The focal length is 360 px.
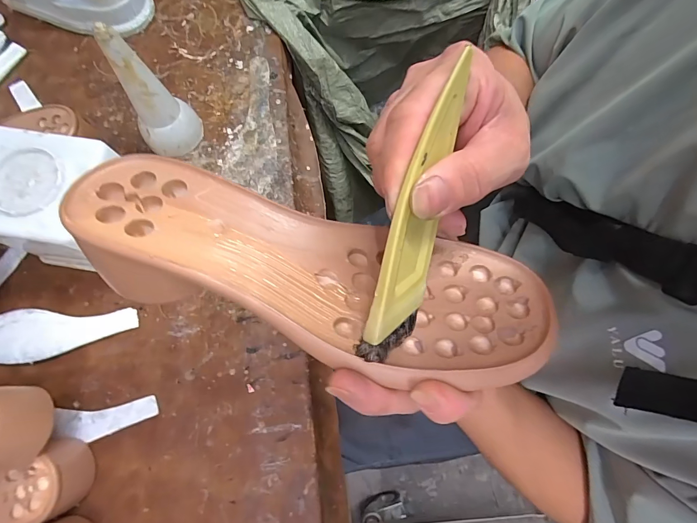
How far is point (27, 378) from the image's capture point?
15.02 inches

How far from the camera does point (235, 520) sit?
34.9cm

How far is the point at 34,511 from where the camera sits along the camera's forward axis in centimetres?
31.4

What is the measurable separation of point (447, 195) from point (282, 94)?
39.5 cm

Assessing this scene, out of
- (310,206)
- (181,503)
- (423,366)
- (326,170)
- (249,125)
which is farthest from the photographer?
(326,170)

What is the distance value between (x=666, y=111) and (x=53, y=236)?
1.474 ft

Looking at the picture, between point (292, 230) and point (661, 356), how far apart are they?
0.742 ft

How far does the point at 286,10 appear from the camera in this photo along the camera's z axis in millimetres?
494

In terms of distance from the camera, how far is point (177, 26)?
0.50m

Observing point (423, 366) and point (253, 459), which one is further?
point (253, 459)

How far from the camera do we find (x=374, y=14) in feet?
1.86

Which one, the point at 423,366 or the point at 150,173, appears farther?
the point at 150,173

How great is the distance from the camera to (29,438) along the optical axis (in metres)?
0.31

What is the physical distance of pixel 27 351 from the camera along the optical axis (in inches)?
14.87

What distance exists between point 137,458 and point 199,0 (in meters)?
0.59

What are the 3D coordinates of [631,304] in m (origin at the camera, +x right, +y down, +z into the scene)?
(0.178, 0.027, 0.224)

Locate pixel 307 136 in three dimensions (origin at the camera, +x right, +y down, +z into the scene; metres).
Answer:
(-0.060, -0.183, 0.523)

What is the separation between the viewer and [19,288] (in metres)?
0.41

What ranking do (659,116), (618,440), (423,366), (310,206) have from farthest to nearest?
(310,206) → (618,440) → (659,116) → (423,366)

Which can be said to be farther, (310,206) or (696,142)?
(310,206)

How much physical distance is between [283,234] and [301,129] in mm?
380

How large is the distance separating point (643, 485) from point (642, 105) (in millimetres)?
247

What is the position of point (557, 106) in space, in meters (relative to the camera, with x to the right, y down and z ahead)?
(0.163, -0.121, 0.277)
